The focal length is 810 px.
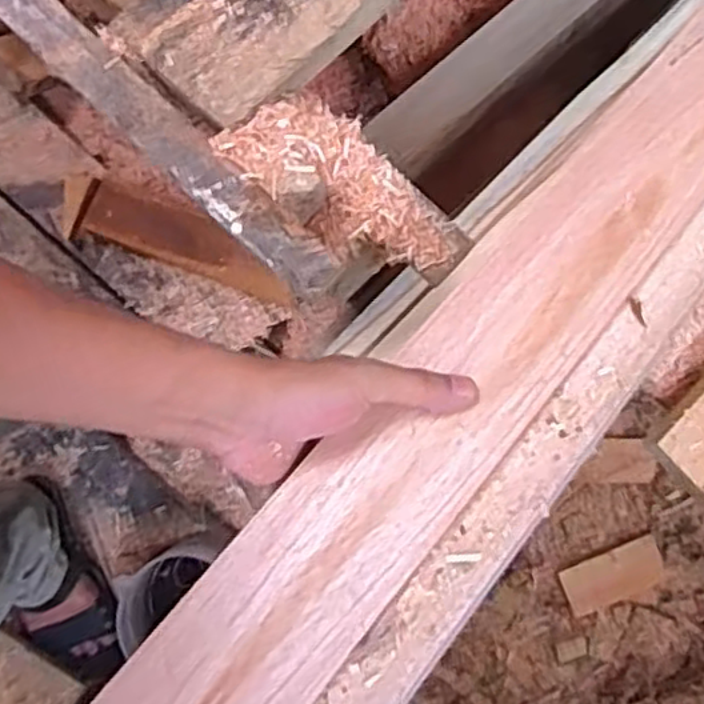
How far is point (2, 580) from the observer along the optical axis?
1.016 metres

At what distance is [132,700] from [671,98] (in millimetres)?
454

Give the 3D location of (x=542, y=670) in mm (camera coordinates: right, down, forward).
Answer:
(404, 636, 1790)

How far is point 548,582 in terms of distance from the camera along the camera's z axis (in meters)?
1.754

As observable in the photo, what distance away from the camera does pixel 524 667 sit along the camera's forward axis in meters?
1.798

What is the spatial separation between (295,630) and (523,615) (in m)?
1.454

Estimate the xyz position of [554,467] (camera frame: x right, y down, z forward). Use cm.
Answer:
(10.9, 5.7, 44.0)

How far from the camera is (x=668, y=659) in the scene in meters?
1.725

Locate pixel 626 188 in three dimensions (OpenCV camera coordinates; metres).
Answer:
(0.170, -0.102, 0.479)

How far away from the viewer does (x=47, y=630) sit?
112.8 centimetres

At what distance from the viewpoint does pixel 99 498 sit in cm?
117.3

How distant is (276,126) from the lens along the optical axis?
54.1cm

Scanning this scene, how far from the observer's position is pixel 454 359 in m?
0.459

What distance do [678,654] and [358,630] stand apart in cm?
153.0

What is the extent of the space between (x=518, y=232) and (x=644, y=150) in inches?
3.92

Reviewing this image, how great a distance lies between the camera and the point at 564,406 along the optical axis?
45.0cm
